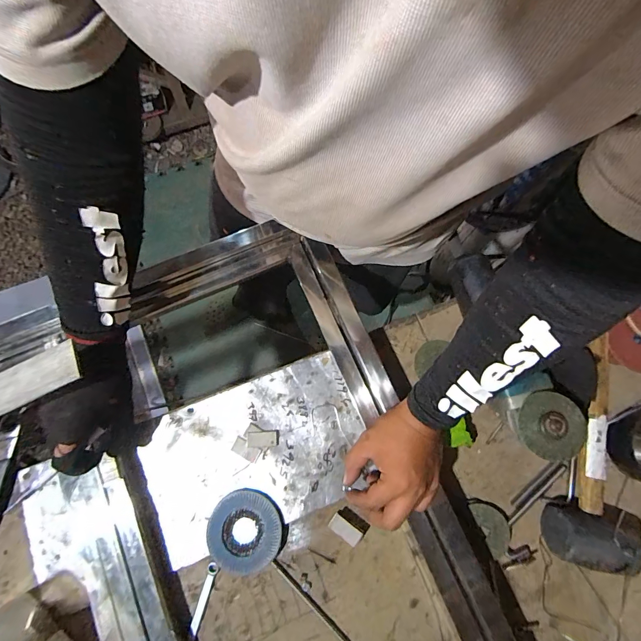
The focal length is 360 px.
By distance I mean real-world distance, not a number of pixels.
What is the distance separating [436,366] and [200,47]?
0.338 meters

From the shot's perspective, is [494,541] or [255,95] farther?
[494,541]

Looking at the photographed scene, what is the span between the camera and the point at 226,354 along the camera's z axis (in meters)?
1.298

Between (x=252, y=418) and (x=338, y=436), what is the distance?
0.402ft

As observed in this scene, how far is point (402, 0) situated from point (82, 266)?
35.6 centimetres

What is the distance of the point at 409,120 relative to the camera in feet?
0.680

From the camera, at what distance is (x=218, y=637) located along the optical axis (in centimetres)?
44.3

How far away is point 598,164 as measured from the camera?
216mm

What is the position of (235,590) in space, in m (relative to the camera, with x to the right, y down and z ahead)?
(-0.108, 0.343, 0.458)

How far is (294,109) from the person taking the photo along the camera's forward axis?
0.248m

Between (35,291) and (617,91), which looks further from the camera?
(35,291)

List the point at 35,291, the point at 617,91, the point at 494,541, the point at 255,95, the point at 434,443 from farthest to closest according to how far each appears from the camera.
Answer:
1. the point at 35,291
2. the point at 494,541
3. the point at 434,443
4. the point at 255,95
5. the point at 617,91

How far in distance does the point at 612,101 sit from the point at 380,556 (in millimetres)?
512

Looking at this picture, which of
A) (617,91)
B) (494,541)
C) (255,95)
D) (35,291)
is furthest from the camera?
(35,291)

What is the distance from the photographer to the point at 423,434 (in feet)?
1.314

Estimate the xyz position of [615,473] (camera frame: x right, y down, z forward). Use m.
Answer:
(0.409, 0.212, 0.499)

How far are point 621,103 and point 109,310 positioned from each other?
0.456 m

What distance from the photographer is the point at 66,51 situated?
0.231 m

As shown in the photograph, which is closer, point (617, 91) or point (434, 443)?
point (617, 91)

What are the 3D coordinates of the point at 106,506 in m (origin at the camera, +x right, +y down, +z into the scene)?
(-0.267, 0.233, 0.450)

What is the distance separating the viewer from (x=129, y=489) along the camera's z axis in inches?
18.17

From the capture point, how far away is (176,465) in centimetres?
49.3

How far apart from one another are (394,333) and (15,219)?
5.292ft
